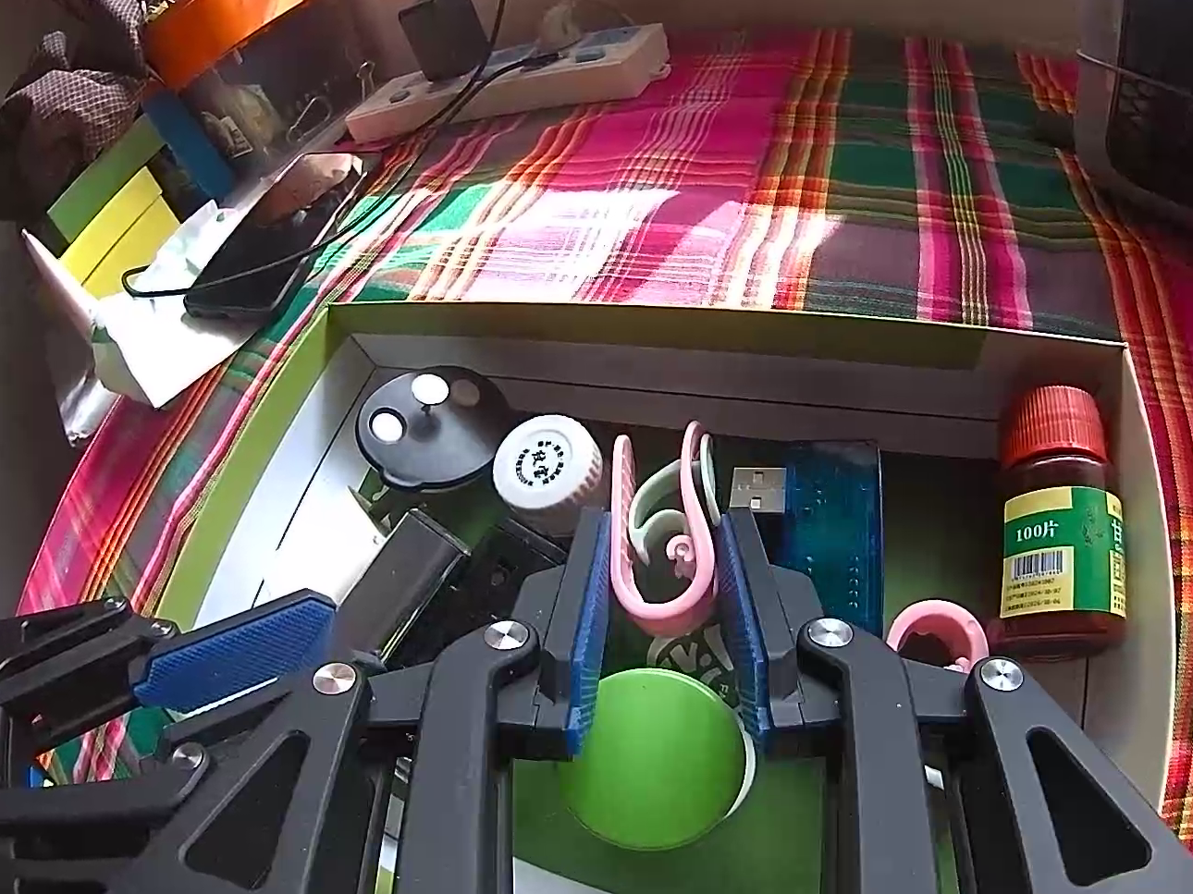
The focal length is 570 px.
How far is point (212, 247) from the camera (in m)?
0.266
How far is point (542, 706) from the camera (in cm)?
6.8
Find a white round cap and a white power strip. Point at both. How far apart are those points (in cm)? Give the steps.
White round cap: pixel (547, 466), depth ≈ 13.5 cm
White power strip: pixel (608, 66), depth ≈ 29.5 cm
Gap across the image ≈ 20.6 cm
Depth gap = 29.5 - 13.5 = 16.0 cm
Total distance = √(gap across the image² + depth gap²) = √(20.6² + 16.0²) = 26.1 cm
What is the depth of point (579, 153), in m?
0.275
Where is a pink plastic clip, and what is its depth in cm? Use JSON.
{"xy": [953, 625], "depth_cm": 9.3}
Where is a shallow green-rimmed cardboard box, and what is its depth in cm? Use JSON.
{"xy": [928, 391], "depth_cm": 12.9}
